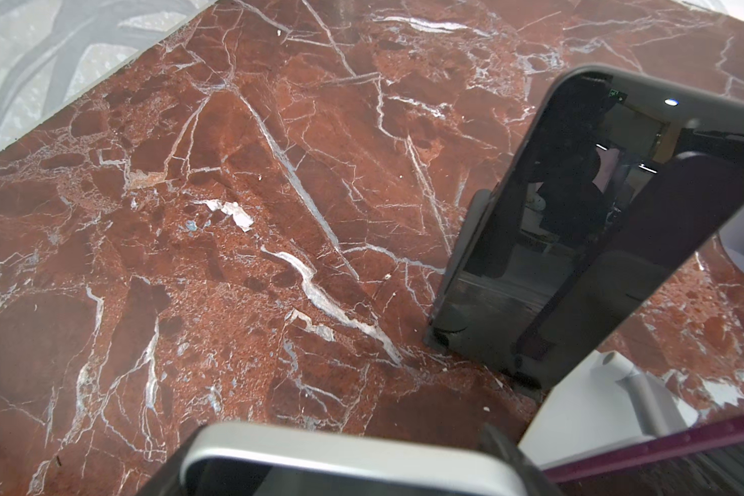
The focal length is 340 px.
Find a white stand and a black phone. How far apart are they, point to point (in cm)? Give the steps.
White stand: pixel (605, 397), depth ~ 20.2 cm
Black phone: pixel (605, 235), depth ~ 13.5 cm
Gap across the image ~ 10.2 cm
Depth gap = 20.2 - 13.5 = 6.7 cm
Total distance = sqrt(gap across the image**2 + depth gap**2) = sqrt(10.2**2 + 6.7**2) = 12.2 cm
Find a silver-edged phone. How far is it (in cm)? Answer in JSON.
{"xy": [343, 445], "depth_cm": 6.7}
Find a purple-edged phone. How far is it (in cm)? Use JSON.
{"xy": [709, 465], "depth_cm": 9.3}
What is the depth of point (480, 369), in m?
0.216
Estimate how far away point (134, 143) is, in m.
0.310
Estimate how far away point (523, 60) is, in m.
0.335
